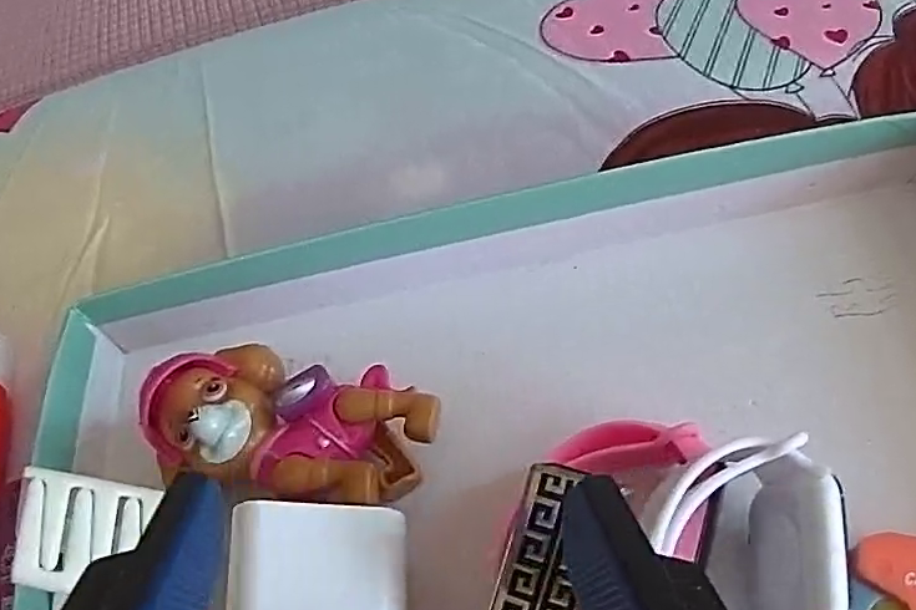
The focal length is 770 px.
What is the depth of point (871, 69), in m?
0.24
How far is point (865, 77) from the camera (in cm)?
23.8
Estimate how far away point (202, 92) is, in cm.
34.0
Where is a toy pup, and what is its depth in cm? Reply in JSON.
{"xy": [223, 417], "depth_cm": 19.3}
